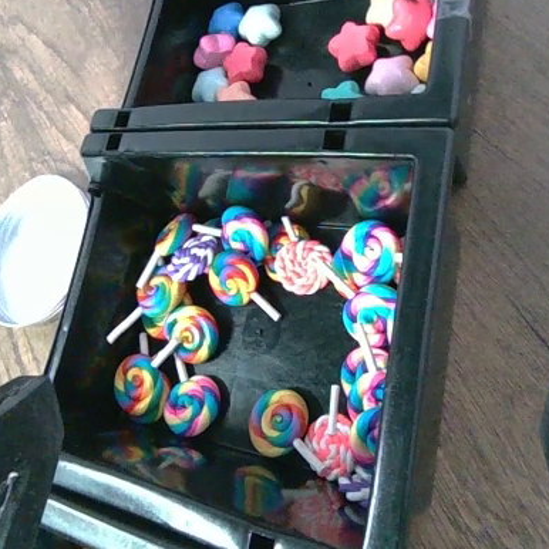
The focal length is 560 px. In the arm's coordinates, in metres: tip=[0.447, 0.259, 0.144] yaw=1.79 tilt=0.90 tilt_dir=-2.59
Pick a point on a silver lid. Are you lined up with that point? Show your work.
Silver lid: at (30, 242)
Going straight down, the gripper lands at: (376, 416)
Error right in the image ≈ -0.225 m
Error up in the image ≈ 0.100 m
Image right, in the arm's axes = (cos(yaw), sin(yaw)) = (cos(1.79), sin(1.79)) = (-0.217, 0.976)
Image up, in the arm's axes = (-sin(yaw), cos(yaw)) = (-0.976, -0.217)
Move = error right * image right + error up * image up = -0.225 * (-0.217, 0.976) + 0.100 * (-0.976, -0.217) = (-0.049, -0.241) m
Target = tip + move = (0.447, 0.259) + (-0.049, -0.241) = (0.398, 0.018) m
Length of the move = sqrt((-0.049)^2 + (-0.241)^2) = 0.246 m
Lined up (within 0.02 m)? 0.246 >= 0.02, so no
